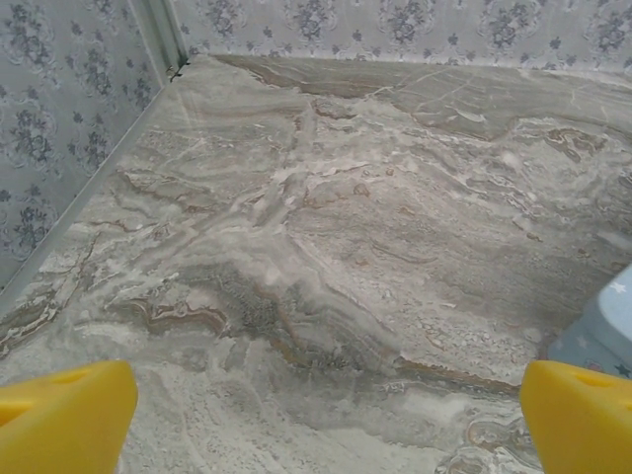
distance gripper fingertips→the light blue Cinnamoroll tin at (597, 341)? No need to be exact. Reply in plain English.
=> From the fingertips, the distance to the light blue Cinnamoroll tin comes to 6 in.
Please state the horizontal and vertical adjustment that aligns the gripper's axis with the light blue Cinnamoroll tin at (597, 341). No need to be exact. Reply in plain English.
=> The in-plane displacement from the gripper axis to the light blue Cinnamoroll tin at (597, 341) amounts to 5 in to the right and 2 in down.
